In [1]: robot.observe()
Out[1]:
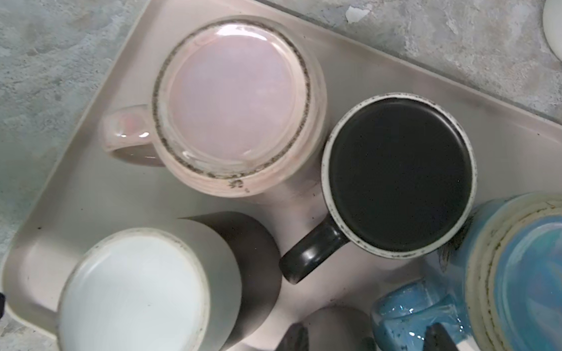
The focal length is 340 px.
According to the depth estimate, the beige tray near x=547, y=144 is 9.3 inches from the camera.
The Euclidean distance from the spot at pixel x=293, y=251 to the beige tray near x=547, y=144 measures 8.8 inches.
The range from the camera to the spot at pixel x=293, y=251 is 7.6 inches.
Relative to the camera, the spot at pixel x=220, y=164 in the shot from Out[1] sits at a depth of 6.5 inches.
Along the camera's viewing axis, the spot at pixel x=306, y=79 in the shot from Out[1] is 6.4 inches out.
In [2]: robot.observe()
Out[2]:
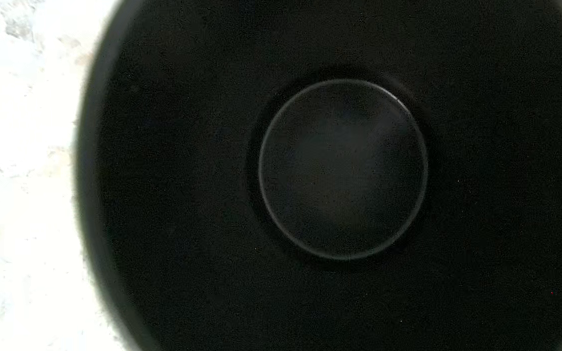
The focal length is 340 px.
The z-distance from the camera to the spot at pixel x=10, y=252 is 6.3 inches.
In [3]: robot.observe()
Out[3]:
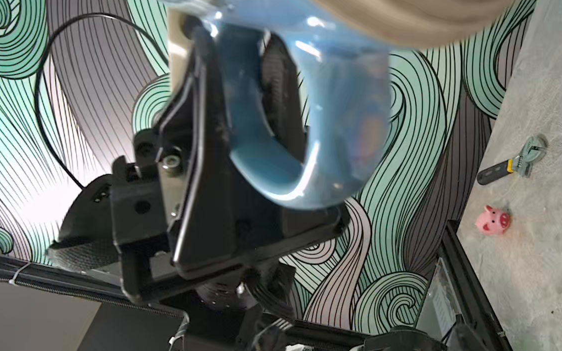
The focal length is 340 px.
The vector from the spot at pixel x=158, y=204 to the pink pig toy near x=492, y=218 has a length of 15.4 inches.
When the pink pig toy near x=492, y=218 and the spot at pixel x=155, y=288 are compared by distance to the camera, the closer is the spot at pixel x=155, y=288.
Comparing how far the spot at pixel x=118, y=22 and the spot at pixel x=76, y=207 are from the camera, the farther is the spot at pixel x=118, y=22.
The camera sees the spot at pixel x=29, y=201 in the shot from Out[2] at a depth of 6.3 inches.
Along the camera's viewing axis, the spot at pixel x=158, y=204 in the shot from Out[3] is 6.6 inches out.
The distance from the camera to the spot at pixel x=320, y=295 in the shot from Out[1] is 10.3 inches.
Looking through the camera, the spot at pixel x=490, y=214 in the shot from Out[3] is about 15.4 inches away.
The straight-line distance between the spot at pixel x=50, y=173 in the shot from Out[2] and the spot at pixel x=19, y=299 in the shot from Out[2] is 1.7 inches.
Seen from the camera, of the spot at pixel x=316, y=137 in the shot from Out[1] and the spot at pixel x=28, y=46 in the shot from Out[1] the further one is the spot at pixel x=28, y=46 in the shot from Out[1].
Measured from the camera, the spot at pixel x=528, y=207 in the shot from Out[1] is 5.4 inches away.
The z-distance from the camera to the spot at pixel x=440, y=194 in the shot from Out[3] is 23.2 inches.
